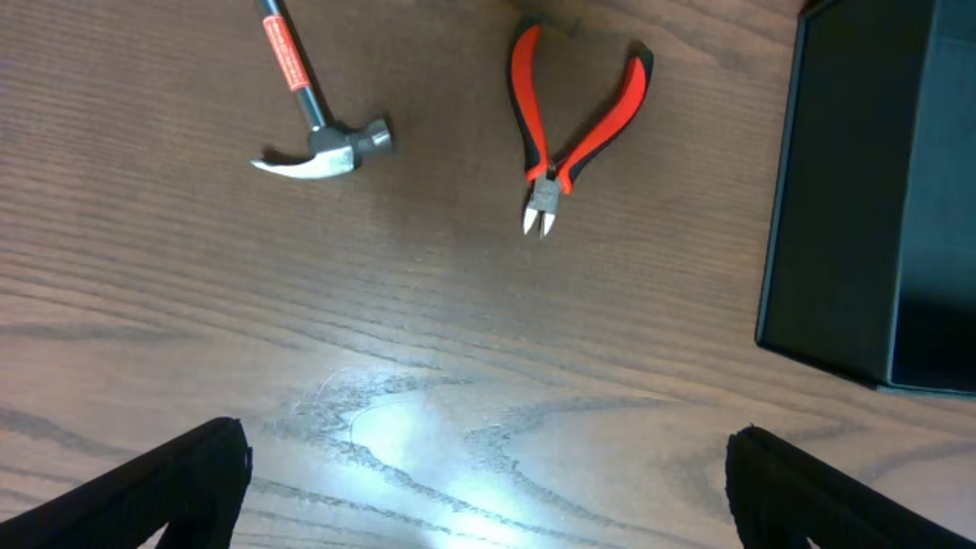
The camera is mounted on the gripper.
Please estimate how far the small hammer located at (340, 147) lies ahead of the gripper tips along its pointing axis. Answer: Roughly 166 millimeters ahead of the tips.
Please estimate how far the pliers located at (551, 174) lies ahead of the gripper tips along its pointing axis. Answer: Roughly 175 millimeters ahead of the tips.
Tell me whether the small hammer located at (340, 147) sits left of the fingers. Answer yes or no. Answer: yes
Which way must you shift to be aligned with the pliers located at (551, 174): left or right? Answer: That's right.
